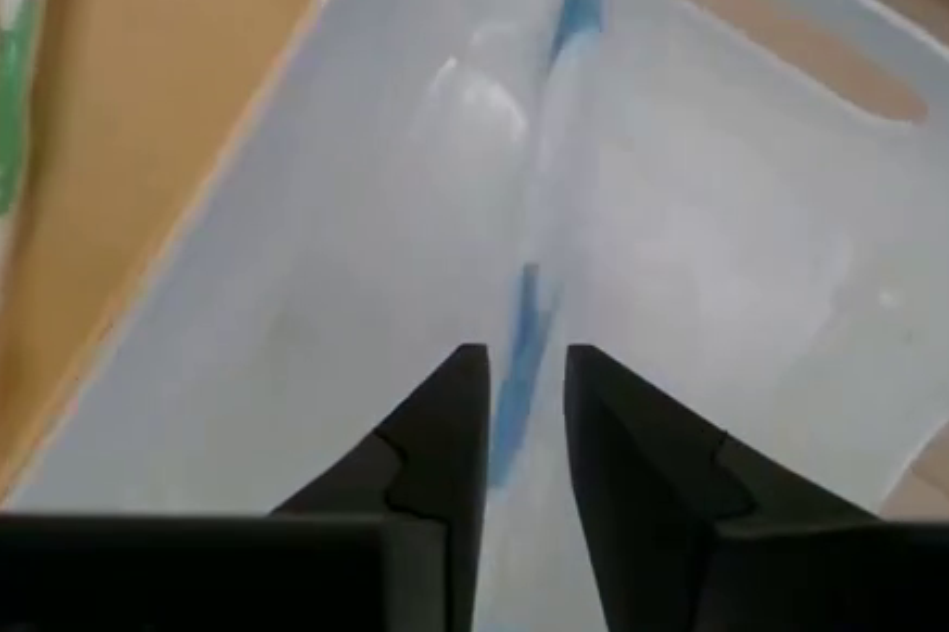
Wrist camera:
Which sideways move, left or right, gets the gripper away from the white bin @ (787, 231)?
Left.
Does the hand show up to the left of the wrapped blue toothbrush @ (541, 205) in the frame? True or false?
True.
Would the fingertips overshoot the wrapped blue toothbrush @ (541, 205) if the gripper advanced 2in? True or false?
False.
